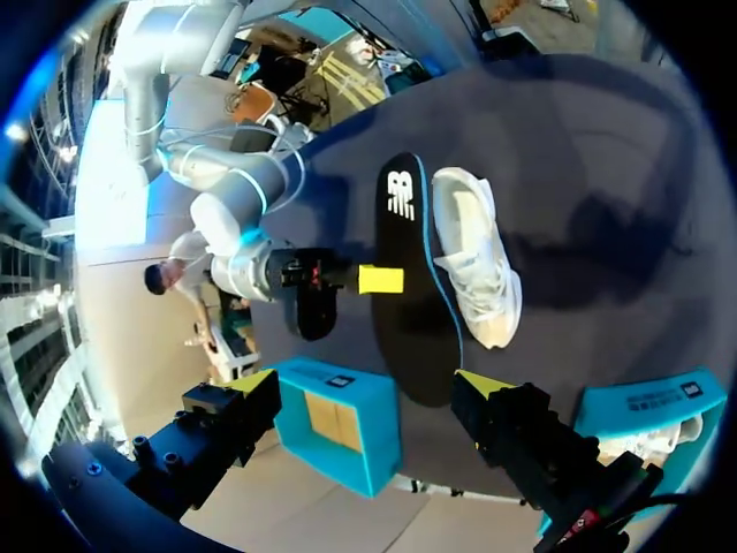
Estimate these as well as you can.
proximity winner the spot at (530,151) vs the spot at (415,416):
The spot at (530,151).
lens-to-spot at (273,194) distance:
34 centimetres.
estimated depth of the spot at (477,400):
8 centimetres.
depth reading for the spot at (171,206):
139 centimetres.
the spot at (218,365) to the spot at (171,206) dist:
131 centimetres.
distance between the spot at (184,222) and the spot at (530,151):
214 centimetres.
